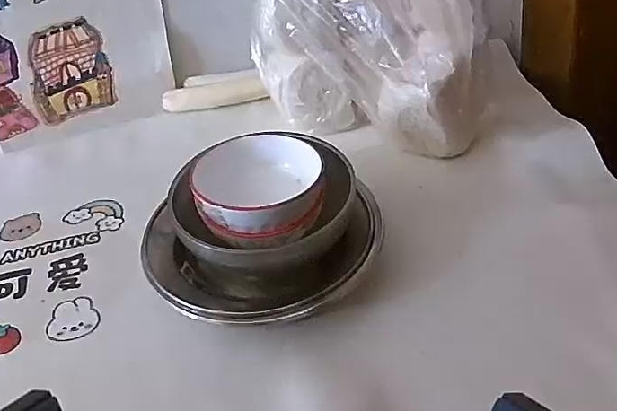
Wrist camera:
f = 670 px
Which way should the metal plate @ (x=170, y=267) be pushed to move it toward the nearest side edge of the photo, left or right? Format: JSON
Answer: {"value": "left"}
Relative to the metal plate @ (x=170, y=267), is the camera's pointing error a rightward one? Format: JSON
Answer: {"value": "yes"}
